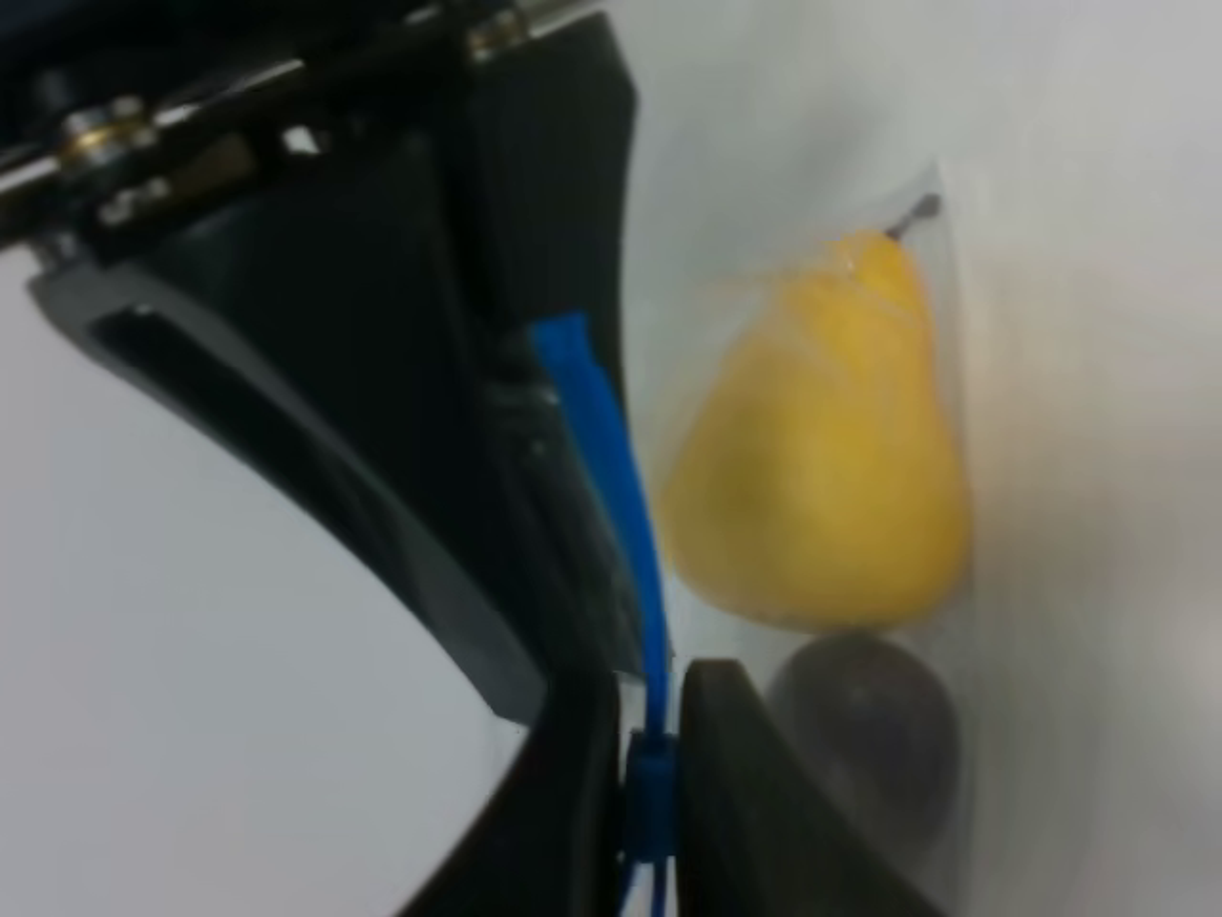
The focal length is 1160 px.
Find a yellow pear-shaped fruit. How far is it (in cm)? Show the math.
Location: (812, 495)
Endpoints: (770, 305), (837, 624)
Size in the image = √((837 − 770)² + (624 − 305)²) = 326 px
Real size ≈ 6.8 cm
Depth = focal length × real size ÷ size in the image = 1160 × 6.8 ÷ 326 = 24.2 cm
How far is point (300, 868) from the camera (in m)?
0.34
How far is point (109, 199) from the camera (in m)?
0.09
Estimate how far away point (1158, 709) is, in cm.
23.8
